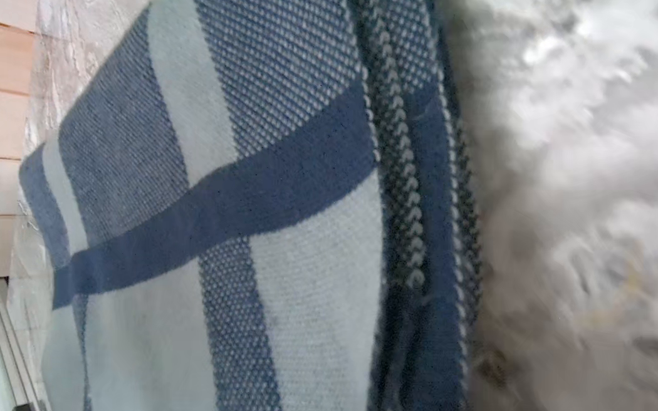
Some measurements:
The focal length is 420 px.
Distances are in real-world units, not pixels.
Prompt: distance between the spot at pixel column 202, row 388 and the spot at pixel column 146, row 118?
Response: 8.5 centimetres

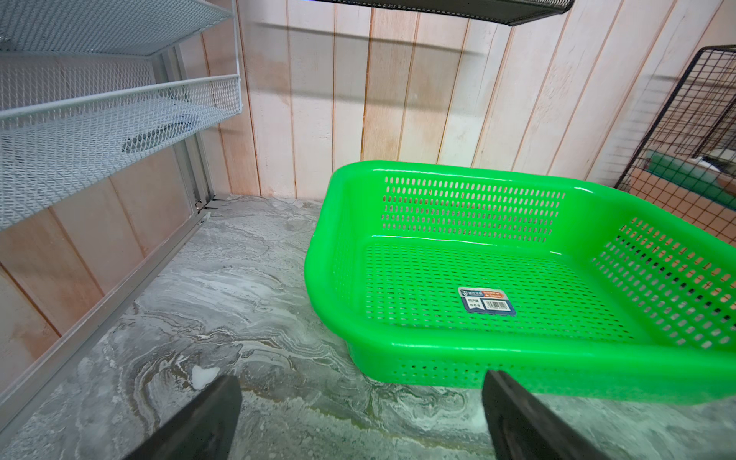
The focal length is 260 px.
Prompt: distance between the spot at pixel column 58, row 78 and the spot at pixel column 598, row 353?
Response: 43.7 centimetres

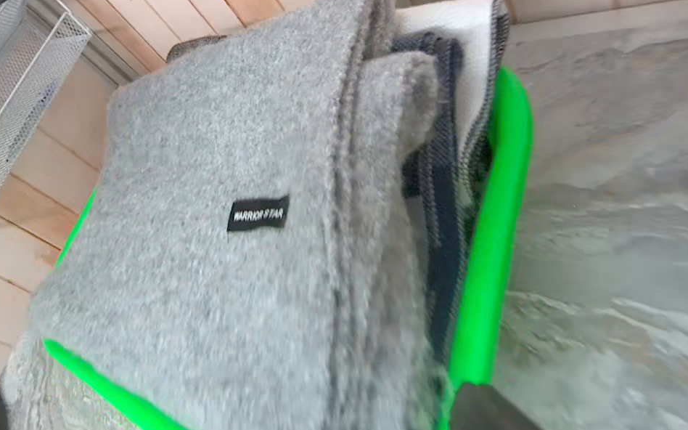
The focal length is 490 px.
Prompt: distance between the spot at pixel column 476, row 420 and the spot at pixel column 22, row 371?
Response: 63.8 centimetres

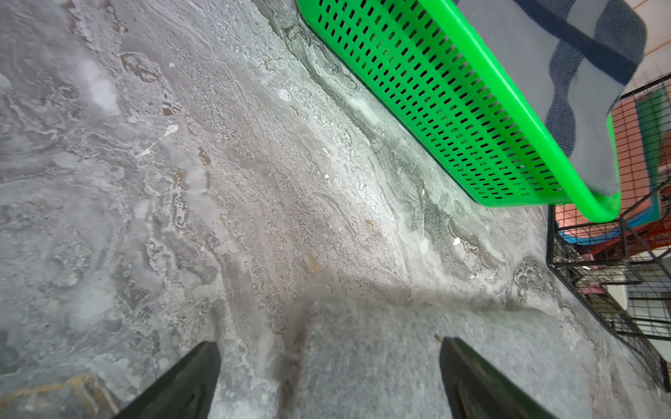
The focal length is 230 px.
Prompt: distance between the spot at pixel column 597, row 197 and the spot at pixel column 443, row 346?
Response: 22.3 centimetres

